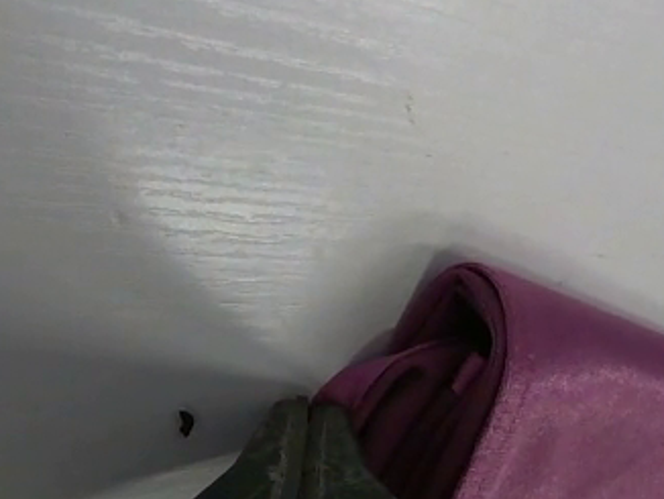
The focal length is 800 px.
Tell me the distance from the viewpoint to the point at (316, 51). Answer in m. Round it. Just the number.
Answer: 0.12
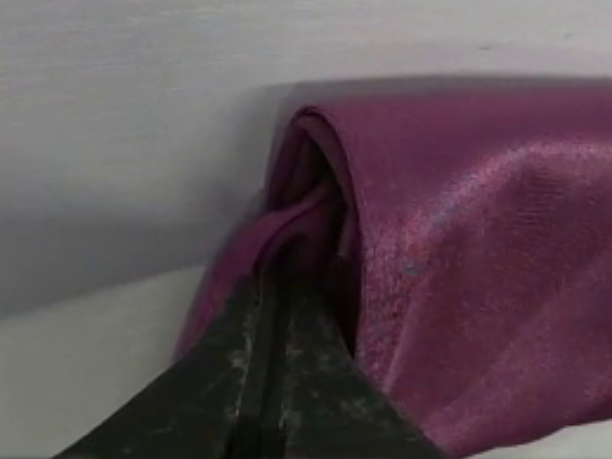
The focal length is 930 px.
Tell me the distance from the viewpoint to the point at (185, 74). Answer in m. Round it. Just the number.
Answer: 0.13
